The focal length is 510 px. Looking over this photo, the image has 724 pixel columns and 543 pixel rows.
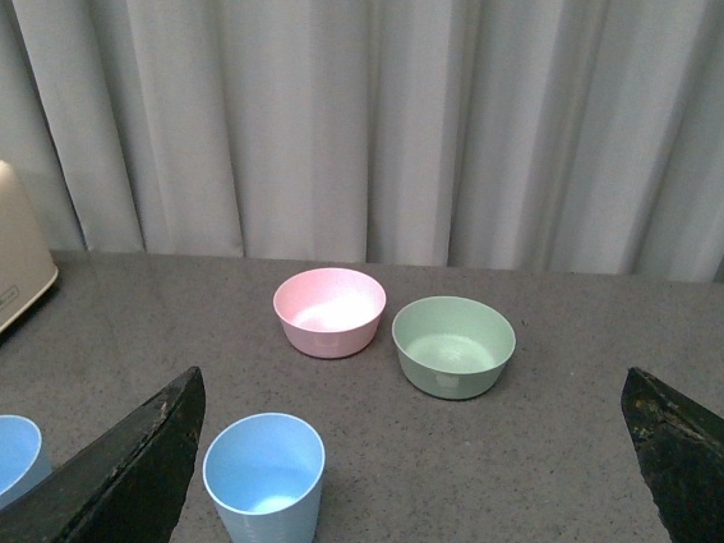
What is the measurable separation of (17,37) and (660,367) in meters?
0.81

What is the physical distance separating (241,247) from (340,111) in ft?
0.81

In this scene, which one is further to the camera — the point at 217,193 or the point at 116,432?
the point at 217,193

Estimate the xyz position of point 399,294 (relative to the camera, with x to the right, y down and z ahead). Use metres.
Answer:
(0.047, 0.029, 0.643)

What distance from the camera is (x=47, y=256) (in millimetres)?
622

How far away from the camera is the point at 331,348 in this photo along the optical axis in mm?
519

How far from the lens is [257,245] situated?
72.8cm

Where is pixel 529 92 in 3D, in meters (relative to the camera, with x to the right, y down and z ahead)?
(0.198, -0.212, 0.597)

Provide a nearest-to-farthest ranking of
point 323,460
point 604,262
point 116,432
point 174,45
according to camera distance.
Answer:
point 116,432, point 323,460, point 174,45, point 604,262

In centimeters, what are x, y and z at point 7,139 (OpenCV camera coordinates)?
(-44.8, -16.6, 63.5)

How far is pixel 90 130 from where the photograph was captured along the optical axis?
2.026ft

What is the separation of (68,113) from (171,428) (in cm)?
64.3

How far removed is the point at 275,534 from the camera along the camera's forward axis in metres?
0.31

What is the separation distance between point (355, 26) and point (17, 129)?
441 mm

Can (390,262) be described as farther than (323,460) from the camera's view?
Yes

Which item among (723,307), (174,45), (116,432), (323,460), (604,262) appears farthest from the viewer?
(604,262)

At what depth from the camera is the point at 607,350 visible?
548 millimetres

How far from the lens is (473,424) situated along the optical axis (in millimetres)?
458

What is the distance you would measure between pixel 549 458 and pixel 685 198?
1.433ft

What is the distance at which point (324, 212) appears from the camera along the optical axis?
669 mm

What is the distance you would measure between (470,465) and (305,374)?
0.598 ft

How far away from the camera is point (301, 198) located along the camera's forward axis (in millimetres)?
666

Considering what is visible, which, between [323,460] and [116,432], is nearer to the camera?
[116,432]
